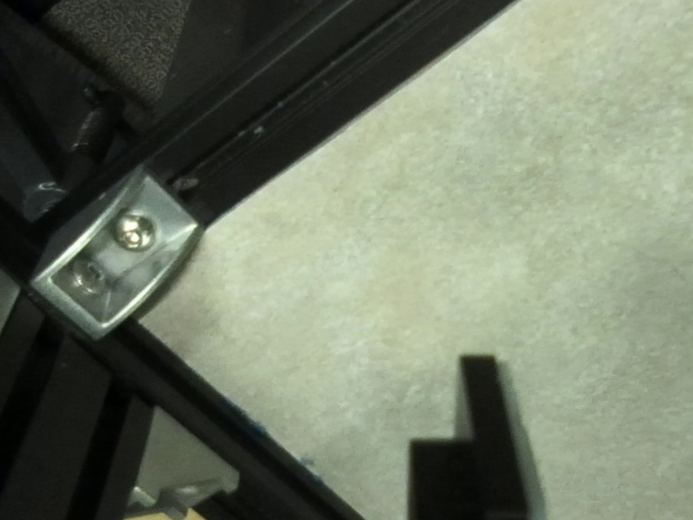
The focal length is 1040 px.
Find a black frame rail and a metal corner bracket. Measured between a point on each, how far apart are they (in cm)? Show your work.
Black frame rail: at (368, 35), depth ≈ 20.7 cm
Metal corner bracket: at (120, 253), depth ≈ 22.7 cm
Offset in the image plane ≈ 6.8 cm
Depth offset = 22.7 - 20.7 = 2.0 cm
Straight-line distance = √(offset in the image plane² + depth offset²) = √(6.8² + 2.0²) = 7.1 cm
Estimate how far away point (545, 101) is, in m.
0.214
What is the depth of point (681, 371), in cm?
25.8
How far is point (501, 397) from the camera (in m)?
0.133
